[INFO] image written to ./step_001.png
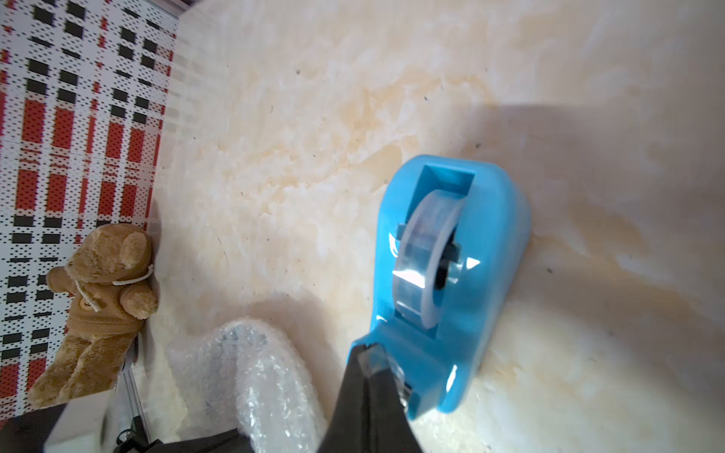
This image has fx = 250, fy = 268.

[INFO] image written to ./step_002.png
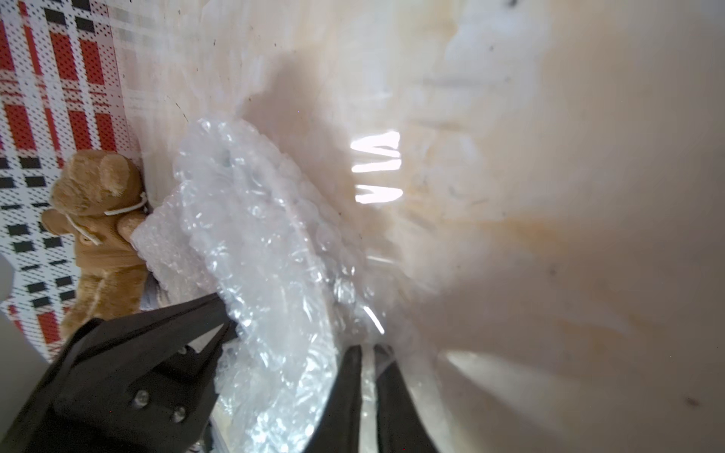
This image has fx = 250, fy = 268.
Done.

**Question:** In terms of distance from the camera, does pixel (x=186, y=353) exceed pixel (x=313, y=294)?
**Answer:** Yes

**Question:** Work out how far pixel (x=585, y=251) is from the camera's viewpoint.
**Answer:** 5.6cm

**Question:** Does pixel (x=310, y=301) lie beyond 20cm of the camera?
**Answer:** No

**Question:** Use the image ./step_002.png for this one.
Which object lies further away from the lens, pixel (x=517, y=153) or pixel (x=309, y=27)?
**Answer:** Pixel (x=309, y=27)

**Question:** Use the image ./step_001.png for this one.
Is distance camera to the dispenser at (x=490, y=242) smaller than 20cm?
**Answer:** Yes

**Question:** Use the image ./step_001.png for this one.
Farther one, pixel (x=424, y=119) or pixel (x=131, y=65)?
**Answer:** Pixel (x=131, y=65)

